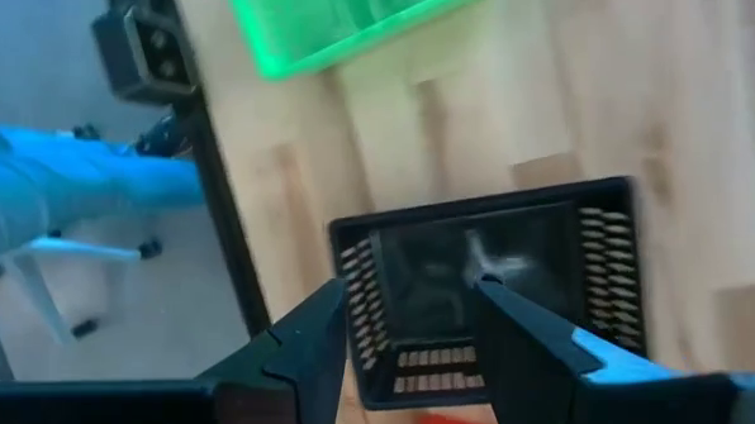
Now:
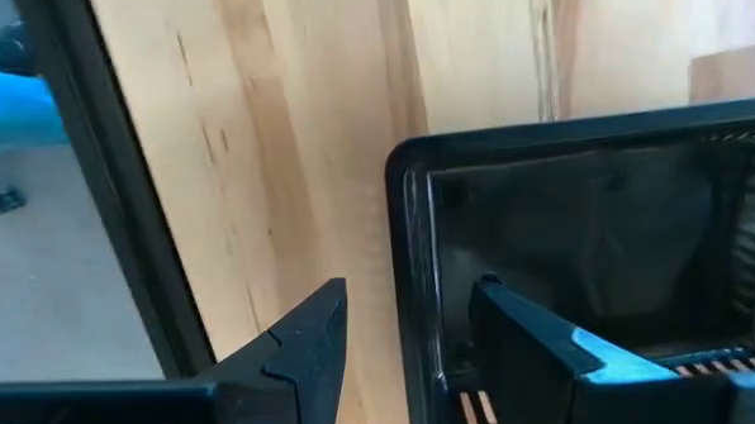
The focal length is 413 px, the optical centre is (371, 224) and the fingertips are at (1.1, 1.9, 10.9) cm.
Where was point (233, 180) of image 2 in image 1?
[281, 237]
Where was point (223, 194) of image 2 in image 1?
[277, 244]
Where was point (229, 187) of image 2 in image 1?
[280, 241]
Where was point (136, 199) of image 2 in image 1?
[239, 251]
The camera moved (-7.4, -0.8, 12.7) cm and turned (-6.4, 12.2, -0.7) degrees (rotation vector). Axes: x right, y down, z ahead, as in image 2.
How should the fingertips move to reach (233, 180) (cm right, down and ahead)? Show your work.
Same point in image 1: (281, 237)
Lens distortion: small
With the camera's turn undone = (281, 237) rotated by (6.4, -12.2, 0.7) degrees = (182, 188)
Shift in x = 182 - 233 = -51 px
Pixels from centre = 182 - 371 = -189 px
Depth = (focal length * move right - pixels from centre * move ahead) / shift = (413 * (-7.4) - (-189) * 12.7) / (-51) = (-3056.2 - (-2400.3)) / (-51) = -655.9 / (-51) = 12.9 cm
Right of the camera = (x - centre x) * depth / focal length = (233 - 371) * 12.9 / 413 = -4.3 cm
Down from the camera = (y - centre y) * depth / focal length = (180 - 224) * 12.9 / 413 = -1.4 cm
From the fingertips = (right, down, depth) - fingertips = (-4.3, -1.4, 12.9) - (1.1, 1.9, 10.9) = (-5.4, -3.3, 2.0) cm
If I closed now, would that point be between the fingertips? no
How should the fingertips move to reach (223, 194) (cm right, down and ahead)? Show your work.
Same point in image 1: (277, 244)
Lens distortion: small
With the camera's turn undone = (277, 244) rotated by (6.4, -12.2, 0.7) degrees = (178, 196)
Shift in x = 178 - 223 = -45 px
Pixels from centre = 178 - 371 = -193 px
Depth = (focal length * move right - pixels from centre * move ahead) / shift = (413 * (-7.4) - (-193) * 12.7) / (-45) = (-3056.2 - (-2451.1)) / (-45) = -605.1 / (-45) = 13.4 cm
Right of the camera = (x - centre x) * depth / focal length = (223 - 371) * 13.4 / 413 = -4.8 cm
Down from the camera = (y - centre y) * depth / focal length = (194 - 224) * 13.4 / 413 = -1.0 cm
From the fingertips = (right, down, depth) - fingertips = (-4.8, -1.0, 13.4) - (1.1, 1.9, 10.9) = (-5.9, -2.9, 2.5) cm
If I closed now, would that point be between the fingertips? no
